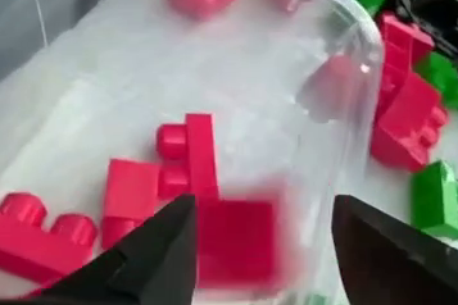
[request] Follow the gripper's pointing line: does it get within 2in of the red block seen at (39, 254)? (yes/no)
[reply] No.
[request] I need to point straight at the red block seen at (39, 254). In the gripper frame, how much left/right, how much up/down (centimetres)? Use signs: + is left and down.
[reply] [10.7, 7.1]
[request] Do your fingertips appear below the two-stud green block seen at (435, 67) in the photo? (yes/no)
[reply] Yes.
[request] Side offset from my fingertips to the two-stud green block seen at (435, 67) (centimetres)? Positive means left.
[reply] -21.2
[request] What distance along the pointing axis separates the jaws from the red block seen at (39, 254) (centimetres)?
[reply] 8.8
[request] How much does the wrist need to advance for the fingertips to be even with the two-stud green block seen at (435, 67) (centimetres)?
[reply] 34.1
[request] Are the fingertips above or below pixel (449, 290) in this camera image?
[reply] Above.
